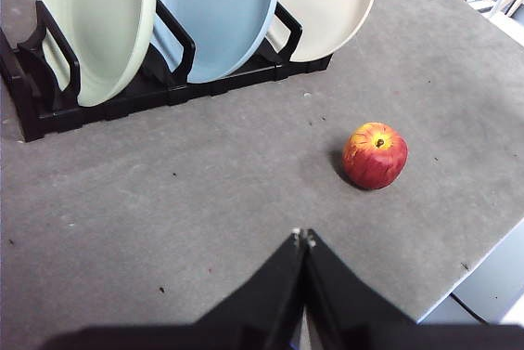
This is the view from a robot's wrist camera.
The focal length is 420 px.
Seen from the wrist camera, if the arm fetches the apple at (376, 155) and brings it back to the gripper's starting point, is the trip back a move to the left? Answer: Yes
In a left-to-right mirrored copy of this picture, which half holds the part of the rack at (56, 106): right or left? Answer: Right
